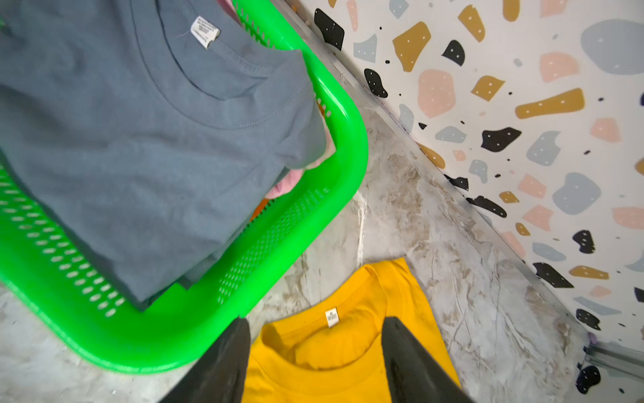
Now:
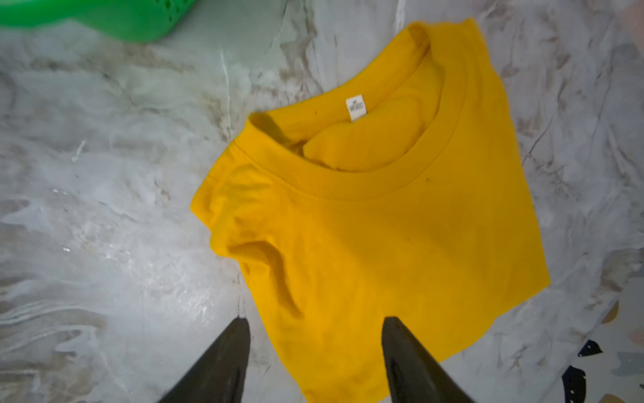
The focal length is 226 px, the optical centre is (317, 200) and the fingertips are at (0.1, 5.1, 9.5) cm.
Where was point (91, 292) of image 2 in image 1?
out of view
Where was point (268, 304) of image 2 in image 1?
out of view
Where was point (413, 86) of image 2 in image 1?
[368, 302]
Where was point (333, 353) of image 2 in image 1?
out of view
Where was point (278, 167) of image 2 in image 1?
[277, 374]
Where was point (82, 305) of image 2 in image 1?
out of view
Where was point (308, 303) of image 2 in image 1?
out of view
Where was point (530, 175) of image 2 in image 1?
[456, 355]
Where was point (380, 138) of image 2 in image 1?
[347, 343]
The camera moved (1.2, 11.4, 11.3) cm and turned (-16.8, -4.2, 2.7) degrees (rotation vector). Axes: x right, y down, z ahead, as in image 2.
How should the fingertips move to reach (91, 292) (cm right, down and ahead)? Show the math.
Match in image 1: out of view, so can't triangulate
Depth by eye ~ 16.8 cm
Right of the camera ~ -16.9 cm
Down from the camera ~ 6.4 cm
From the fingertips = (right, down, depth) - fingertips = (-16.9, 6.4, 16.8) - (0.1, 5.1, 9.5) = (-17.0, 1.3, 7.3) cm
Between the fingers? no
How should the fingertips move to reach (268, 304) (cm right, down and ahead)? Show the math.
Match in image 1: out of view, so can't triangulate
Depth by eye ~ 16.6 cm
Right of the camera ~ -3.6 cm
Down from the camera ~ 7.2 cm
From the fingertips = (right, down, depth) - fingertips = (-3.6, 7.2, 16.6) - (0.1, 5.1, 9.5) = (-3.7, 2.1, 7.1) cm
Between the fingers? no
